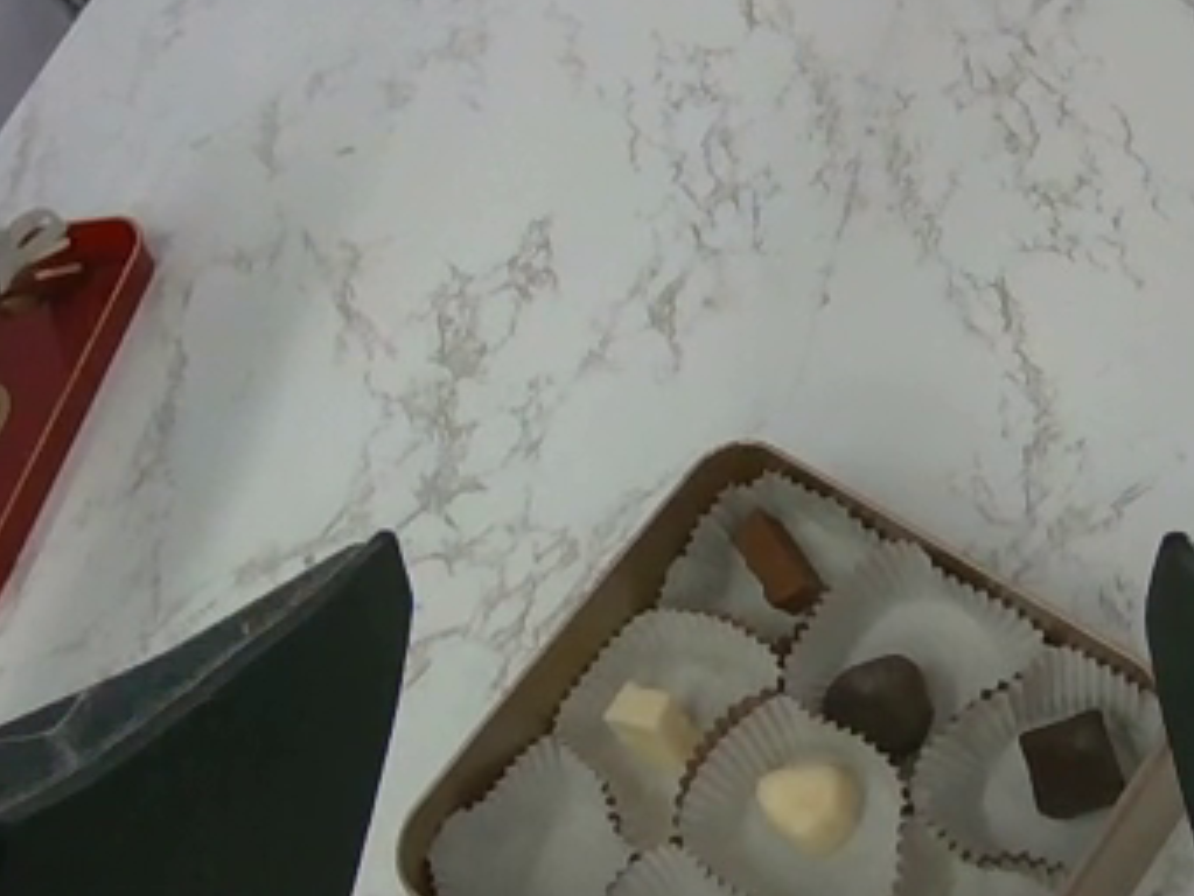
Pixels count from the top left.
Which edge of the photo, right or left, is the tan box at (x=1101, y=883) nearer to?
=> right
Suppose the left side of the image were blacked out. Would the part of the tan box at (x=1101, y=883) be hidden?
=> no
